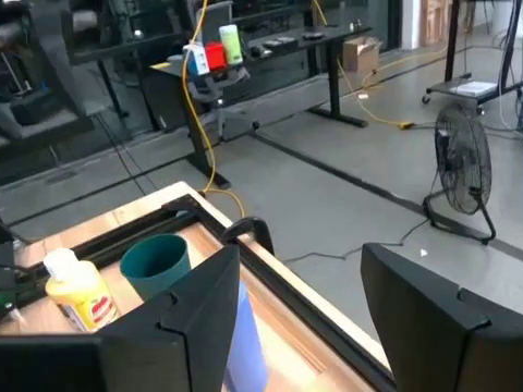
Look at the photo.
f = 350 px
To grasp the yellow bottle, the jaws have to slide left.
The along-axis distance from the fingertips to the white cap at (x=61, y=260) works out to 21 centimeters.
The sideways correction needed to align the end effector with the white cap at (x=61, y=260) is 22 centimeters to the left.
The gripper's vertical error to the yellow bottle, expressed in its own frame, is 16 centimeters down.
